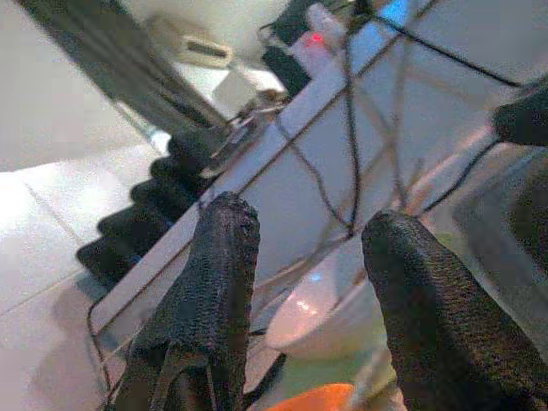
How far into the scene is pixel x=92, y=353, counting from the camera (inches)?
About 28.4 inches.
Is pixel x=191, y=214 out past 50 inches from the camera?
no
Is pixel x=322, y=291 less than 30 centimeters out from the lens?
no
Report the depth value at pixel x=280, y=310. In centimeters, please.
Pixel x=280, y=310 sits about 43.3 centimeters away.
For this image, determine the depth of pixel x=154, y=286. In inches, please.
Looks like 27.5 inches.
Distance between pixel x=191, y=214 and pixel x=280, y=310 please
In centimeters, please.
Roughly 25.1 centimeters in a straight line.
